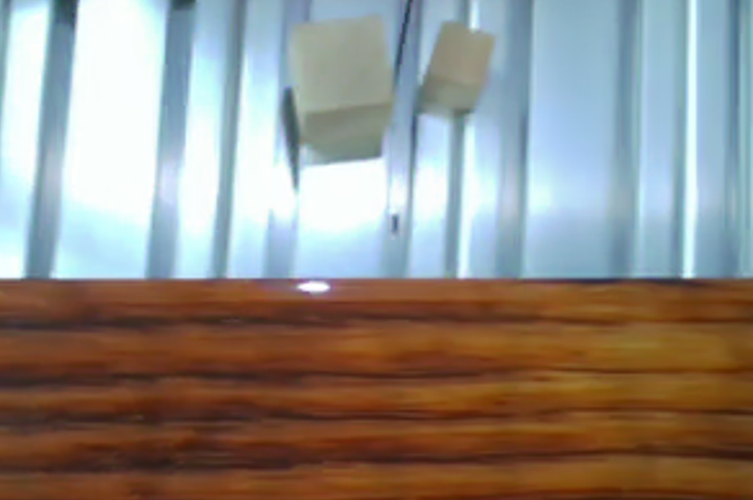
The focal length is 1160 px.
Question: The block near 336,50 — depth? Report lengths in inches. A rough figure will do.
Answer: 15

Question: 2 inches of clearance, enough for the block near 336,50?
Answer: yes

Question: In the real world, how long is the block near 336,50? Report lengths in inches. A rough figure will do.
Answer: 2

